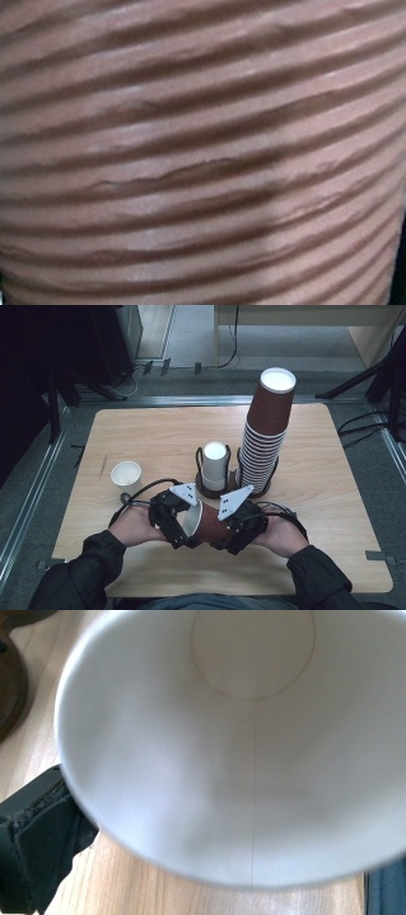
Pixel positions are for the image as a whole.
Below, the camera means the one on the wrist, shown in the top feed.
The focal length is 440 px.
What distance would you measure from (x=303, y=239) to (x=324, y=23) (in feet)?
0.084

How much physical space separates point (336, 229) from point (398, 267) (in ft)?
0.099

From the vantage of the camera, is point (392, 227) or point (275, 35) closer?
point (275, 35)

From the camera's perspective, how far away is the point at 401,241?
0.081 m

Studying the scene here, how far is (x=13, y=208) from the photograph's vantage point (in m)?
0.059

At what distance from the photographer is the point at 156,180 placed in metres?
0.050

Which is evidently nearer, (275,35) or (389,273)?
(275,35)

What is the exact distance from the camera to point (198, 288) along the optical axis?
0.179ft

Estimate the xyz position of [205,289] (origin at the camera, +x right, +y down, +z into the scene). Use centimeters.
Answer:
(0.0, 1.7, 5.5)

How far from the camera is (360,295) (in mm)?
66

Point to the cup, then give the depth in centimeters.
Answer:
[193,152], 5.0 centimeters

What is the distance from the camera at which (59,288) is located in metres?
0.058

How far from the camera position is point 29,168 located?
2.14 inches

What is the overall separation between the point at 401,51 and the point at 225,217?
2.9 cm

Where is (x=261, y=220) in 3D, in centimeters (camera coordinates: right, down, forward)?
(0.7, 0.8, 5.4)

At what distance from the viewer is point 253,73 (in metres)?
0.048
